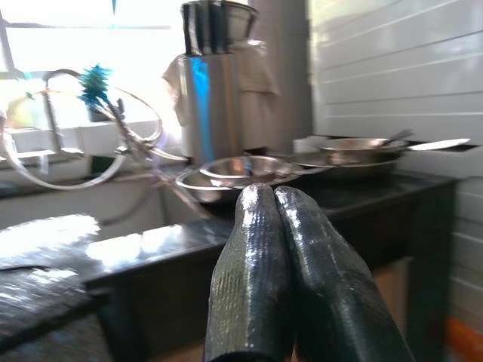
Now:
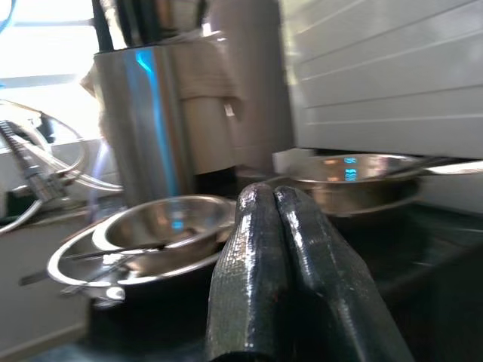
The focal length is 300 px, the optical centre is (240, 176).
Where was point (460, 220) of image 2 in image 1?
[424, 178]
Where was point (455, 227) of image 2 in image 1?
[420, 181]
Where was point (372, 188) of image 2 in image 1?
[371, 155]
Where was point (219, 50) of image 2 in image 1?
[262, 56]
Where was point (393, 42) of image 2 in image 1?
[392, 61]
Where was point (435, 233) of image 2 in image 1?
[407, 183]
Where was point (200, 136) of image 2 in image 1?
[243, 121]
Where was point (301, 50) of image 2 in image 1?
[324, 59]
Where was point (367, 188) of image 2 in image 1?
[368, 155]
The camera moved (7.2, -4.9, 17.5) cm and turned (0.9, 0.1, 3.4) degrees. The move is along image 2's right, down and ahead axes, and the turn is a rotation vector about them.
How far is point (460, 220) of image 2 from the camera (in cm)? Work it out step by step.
In image 1: (424, 178)
Lens distortion: small
Corrected for the turn = (424, 178) rotated by (-0.9, -0.1, -3.4) degrees = (423, 172)
Parallax in y = 172 - 220 = -48 px
Pixels from centre = 172 - 176 = -4 px
Depth = (focal length * move down - pixels from centre * move ahead) / parallax = (300 * (-4.9) - (-4) * 17.5) / (-48) = (-1470 - (-70)) / (-48) = -1400 / (-48) = 29.2 cm
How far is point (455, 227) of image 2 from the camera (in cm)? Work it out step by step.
In image 1: (420, 181)
Lens distortion: small
Corrected for the turn = (420, 181) rotated by (-0.9, -0.1, -3.4) degrees = (419, 175)
Parallax in y = 175 - 227 = -52 px
Pixels from centre = 175 - 176 = -1 px
Depth = (focal length * move down - pixels from centre * move ahead) / parallax = (300 * (-4.9) - (-1) * 17.5) / (-52) = (-1470 - (-17.5)) / (-52) = -1452.5 / (-52) = 27.9 cm
